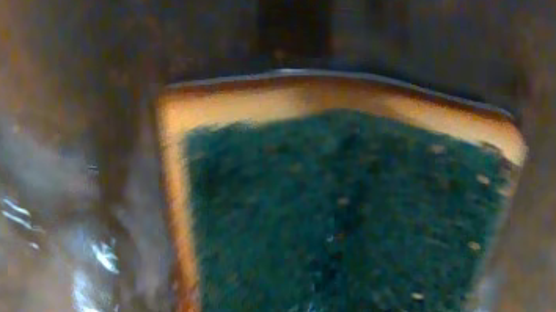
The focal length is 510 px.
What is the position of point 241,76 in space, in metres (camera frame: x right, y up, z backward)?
(-0.006, 0.013, -0.088)

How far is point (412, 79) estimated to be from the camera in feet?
0.29

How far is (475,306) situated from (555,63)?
0.155 ft

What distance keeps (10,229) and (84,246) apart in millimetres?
15

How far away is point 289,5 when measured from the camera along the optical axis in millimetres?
85

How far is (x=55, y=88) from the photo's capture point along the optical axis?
3.54 inches

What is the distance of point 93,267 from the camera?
0.324 feet

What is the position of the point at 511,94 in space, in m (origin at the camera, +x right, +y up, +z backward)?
(0.039, 0.010, -0.088)

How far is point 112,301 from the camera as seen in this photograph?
0.330 feet

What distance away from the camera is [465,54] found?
8.7 centimetres

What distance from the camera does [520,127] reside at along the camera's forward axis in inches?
3.52

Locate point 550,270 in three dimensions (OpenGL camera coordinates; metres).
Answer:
(0.052, -0.022, -0.097)

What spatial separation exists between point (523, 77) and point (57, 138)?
0.270 ft

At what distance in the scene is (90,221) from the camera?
96 mm

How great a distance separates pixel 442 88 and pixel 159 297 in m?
0.07

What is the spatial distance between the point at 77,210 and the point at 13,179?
13mm

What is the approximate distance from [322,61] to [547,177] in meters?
0.04

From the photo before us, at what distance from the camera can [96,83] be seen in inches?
3.52
